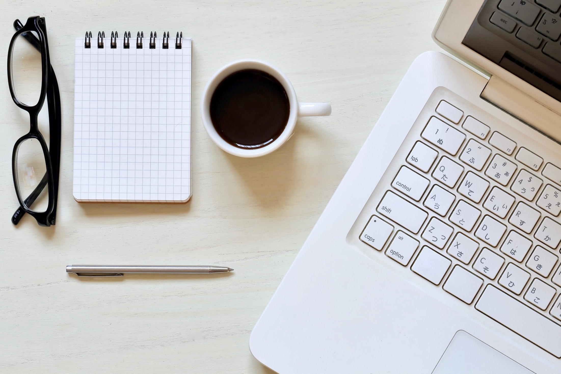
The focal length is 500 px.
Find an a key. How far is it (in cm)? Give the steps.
Position in the image: (401, 212)
Edges: (382, 200), (422, 224)
Size in pixels = sqrt((422 - 382)^2 + (224 - 200)^2) = 47 px
True size: about 2.8 cm
Depth = focal length * true size / size in pixels = 500 * 2.8 / 47 = 29.8 cm
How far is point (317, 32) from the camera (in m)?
0.339
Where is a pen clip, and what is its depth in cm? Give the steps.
Position in the image: (98, 274)
Edges: (72, 273), (122, 274)
Size in pixels = sqrt((122 - 72)^2 + (274 - 273)^2) = 50 px
True size: about 3.4 cm
Depth = focal length * true size / size in pixels = 500 * 3.4 / 50 = 34.0 cm
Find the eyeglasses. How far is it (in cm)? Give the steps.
Position in the image: (33, 143)
Edges: (29, 17), (40, 224)
Size in pixels = sqrt((40 - 29)^2 + (224 - 17)^2) = 207 px
True size: about 14.3 cm
Depth = focal length * true size / size in pixels = 500 * 14.3 / 207 = 34.5 cm
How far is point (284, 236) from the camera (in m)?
0.338
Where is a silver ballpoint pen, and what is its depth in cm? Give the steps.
Position in the image: (141, 269)
Edges: (66, 270), (233, 269)
Size in pixels = sqrt((233 - 66)^2 + (270 - 269)^2) = 167 px
True size: about 11.2 cm
Depth = focal length * true size / size in pixels = 500 * 11.2 / 167 = 33.5 cm
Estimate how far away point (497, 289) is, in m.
0.291
